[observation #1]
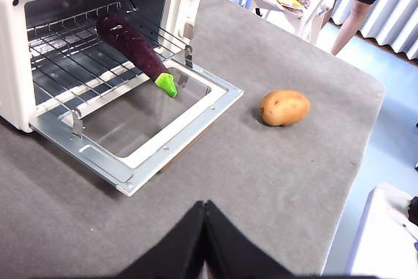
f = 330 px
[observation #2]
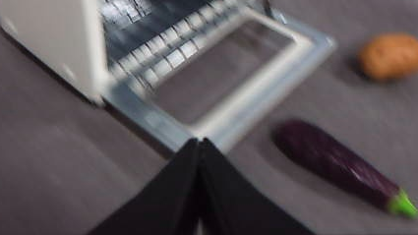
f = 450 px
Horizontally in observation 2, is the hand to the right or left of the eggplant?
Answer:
Left
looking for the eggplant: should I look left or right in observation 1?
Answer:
Left
